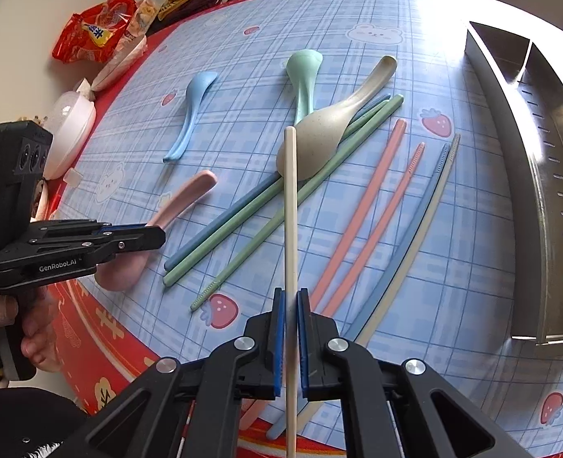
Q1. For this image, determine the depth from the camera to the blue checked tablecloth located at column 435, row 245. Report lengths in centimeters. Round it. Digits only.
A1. 13

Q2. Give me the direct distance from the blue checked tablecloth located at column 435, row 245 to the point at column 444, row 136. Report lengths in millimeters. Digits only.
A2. 83

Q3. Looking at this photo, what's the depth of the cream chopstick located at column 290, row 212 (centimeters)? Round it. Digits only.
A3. 13

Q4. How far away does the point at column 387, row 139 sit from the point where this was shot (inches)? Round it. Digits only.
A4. 6

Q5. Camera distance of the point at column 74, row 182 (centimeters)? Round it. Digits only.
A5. 32

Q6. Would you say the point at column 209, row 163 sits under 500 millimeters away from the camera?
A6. Yes

